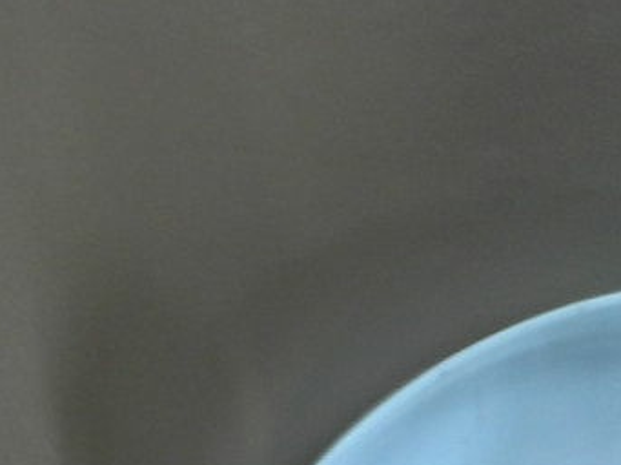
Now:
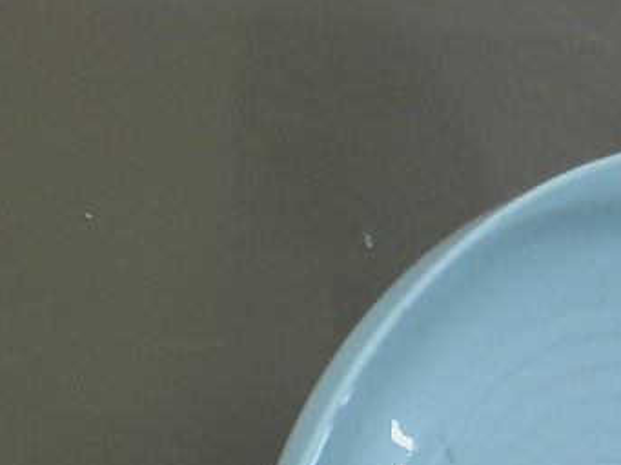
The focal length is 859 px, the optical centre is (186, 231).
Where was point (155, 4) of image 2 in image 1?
out of view
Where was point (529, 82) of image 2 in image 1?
out of view
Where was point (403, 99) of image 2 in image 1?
out of view
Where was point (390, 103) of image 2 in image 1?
out of view
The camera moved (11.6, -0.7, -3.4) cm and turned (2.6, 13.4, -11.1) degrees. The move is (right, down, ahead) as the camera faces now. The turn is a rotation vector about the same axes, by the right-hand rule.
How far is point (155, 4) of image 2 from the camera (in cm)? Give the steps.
Match in image 1: out of view, so can't triangulate
Depth by eye ≈ 22.8 cm
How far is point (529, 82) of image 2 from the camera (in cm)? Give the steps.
Match in image 1: out of view, so can't triangulate
Depth by eye ≈ 26.5 cm
